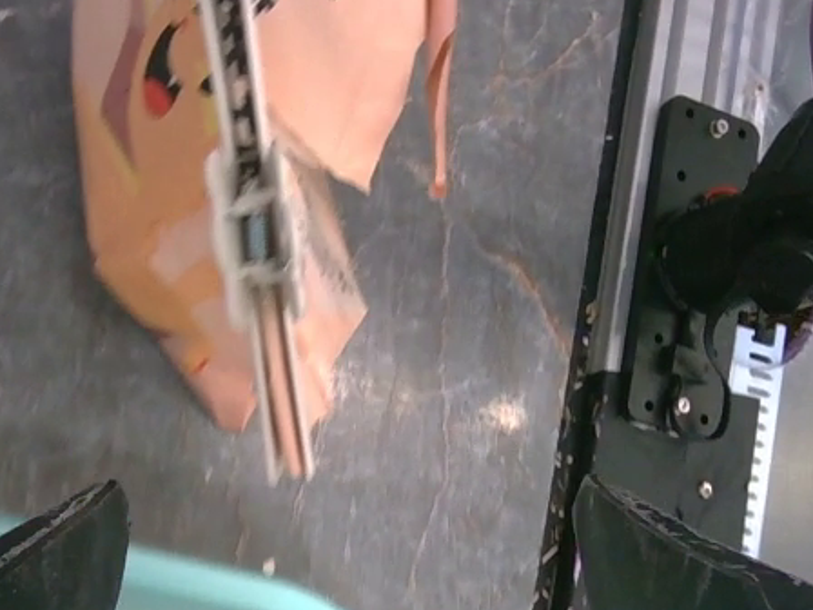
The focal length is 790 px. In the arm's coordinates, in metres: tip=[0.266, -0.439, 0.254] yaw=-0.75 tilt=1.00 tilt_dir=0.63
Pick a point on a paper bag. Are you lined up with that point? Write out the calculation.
Paper bag: pixel (345, 15)
Spot straight below the gripper: (211, 484)
Error right in the image ~ 0.028 m
Error up in the image ~ 0.161 m
Image right, in the arm's axes = (cos(yaw), sin(yaw)) = (cos(-0.75), sin(-0.75)) = (0.732, -0.682)
Image up, in the arm's axes = (-sin(yaw), cos(yaw)) = (0.682, 0.732)
Move = error right * image right + error up * image up = 0.028 * (0.732, -0.682) + 0.161 * (0.682, 0.732) = (0.130, 0.099) m
Goal = tip + move = (0.266, -0.439) + (0.130, 0.099) = (0.396, -0.340) m
Length of the move = sqrt(0.130**2 + 0.099**2) = 0.163 m
Lined up (within 0.02 m)? 0.163 >= 0.02, so no
